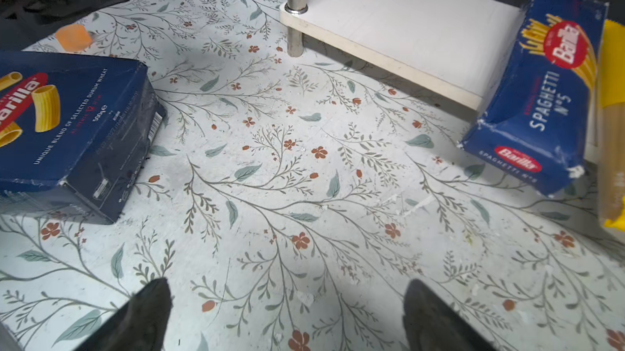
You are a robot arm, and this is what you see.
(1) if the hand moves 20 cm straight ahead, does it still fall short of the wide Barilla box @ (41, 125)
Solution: No.
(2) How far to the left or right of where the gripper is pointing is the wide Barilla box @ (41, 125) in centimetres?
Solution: Left by 20.8 cm.
